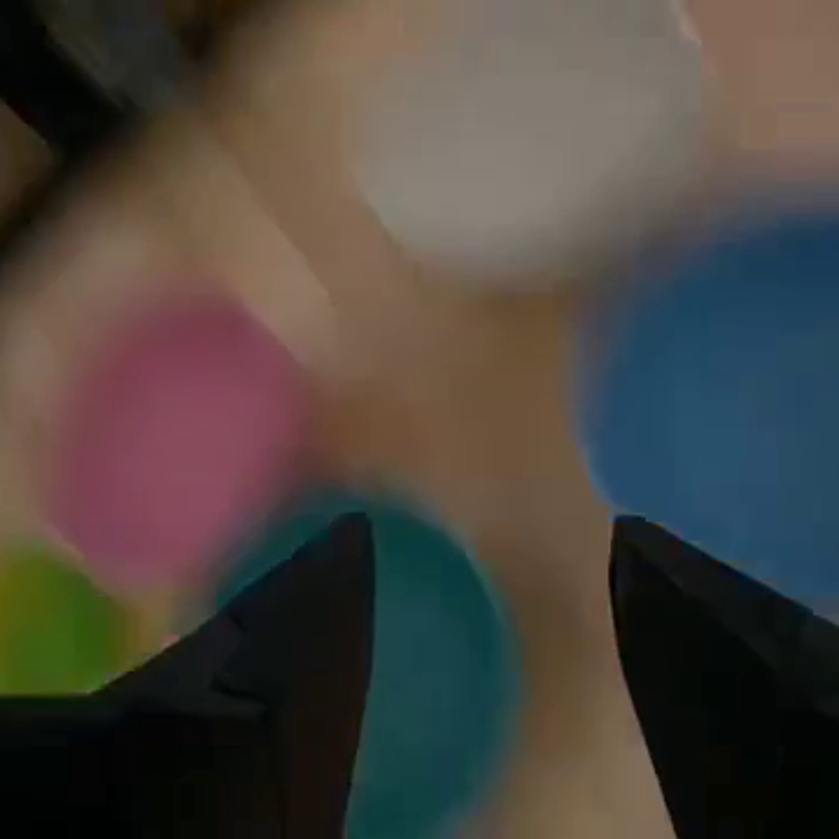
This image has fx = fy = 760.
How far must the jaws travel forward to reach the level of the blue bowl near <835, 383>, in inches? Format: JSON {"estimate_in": 6.5}
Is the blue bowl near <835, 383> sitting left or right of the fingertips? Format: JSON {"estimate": "right"}
